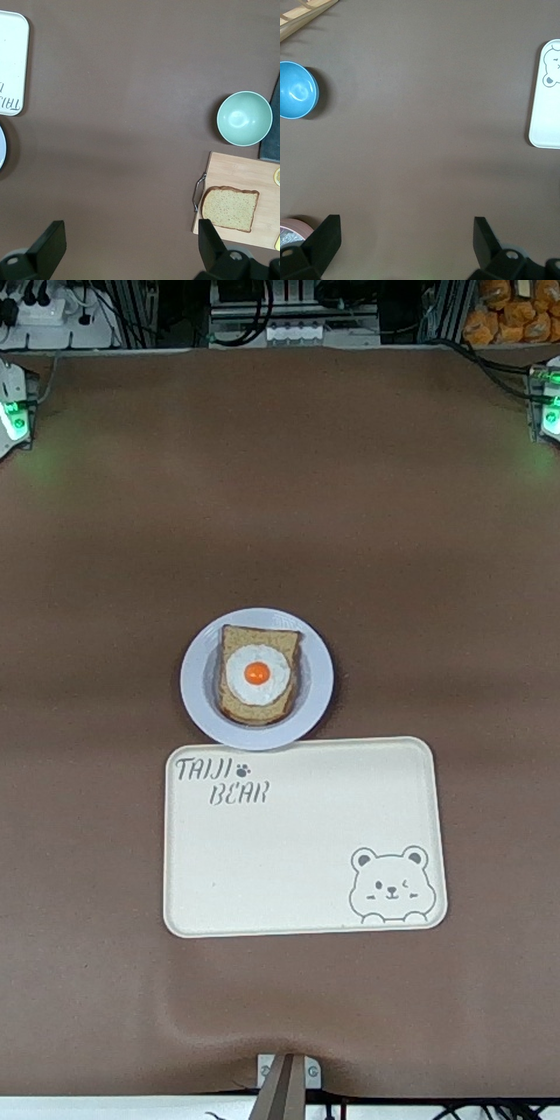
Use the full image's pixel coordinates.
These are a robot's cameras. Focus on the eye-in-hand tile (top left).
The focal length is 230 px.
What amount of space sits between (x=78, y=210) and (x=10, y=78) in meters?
0.406

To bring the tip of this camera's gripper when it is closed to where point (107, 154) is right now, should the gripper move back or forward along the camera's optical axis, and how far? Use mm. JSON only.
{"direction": "forward", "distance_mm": 456}

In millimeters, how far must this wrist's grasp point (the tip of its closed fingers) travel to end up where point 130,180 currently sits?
464

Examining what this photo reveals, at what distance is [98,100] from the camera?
0.603 meters

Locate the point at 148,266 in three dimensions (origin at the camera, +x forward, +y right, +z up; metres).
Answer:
(0.653, 0.025, -0.369)

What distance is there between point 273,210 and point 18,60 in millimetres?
794

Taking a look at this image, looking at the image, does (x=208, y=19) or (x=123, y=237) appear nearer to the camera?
(x=208, y=19)

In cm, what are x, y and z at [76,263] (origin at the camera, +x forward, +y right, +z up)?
(66.9, -18.8, -36.8)

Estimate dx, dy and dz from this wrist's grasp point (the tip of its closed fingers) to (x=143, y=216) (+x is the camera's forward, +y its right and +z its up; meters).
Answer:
(0.471, 0.015, -0.156)

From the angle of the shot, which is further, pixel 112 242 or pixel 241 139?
pixel 112 242

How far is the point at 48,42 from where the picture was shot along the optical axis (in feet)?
1.948

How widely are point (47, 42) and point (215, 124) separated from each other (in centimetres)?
49.0

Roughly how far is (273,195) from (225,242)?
184mm

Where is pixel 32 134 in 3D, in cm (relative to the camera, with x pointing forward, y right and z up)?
(62.9, -29.6, 1.5)

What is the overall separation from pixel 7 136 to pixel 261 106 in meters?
0.676

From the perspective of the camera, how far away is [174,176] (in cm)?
61.4

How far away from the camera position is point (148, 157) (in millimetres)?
613

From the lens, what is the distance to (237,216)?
605 millimetres

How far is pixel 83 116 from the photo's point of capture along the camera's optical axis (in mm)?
611

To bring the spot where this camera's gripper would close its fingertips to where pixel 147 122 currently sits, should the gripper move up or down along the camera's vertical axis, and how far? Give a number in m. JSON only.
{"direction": "up", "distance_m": 0.106}

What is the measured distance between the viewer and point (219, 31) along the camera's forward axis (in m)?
0.559

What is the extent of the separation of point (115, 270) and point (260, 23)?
2.553 ft

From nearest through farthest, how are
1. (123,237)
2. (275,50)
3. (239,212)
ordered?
1. (275,50)
2. (239,212)
3. (123,237)

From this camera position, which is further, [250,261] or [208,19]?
[208,19]

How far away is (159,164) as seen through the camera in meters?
0.613

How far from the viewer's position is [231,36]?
0.558 m

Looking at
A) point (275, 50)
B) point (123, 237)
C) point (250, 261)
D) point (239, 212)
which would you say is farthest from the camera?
point (123, 237)
